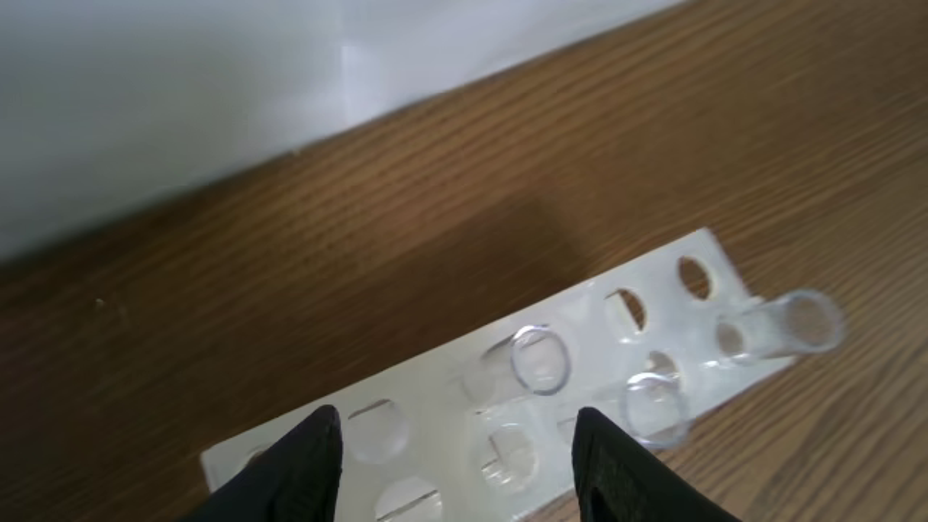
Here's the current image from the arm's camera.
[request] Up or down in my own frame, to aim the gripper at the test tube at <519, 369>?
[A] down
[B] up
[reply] A
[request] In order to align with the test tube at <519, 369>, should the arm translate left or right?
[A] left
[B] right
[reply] B
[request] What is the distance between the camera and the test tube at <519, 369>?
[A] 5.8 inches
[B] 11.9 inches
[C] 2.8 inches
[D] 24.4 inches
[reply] A
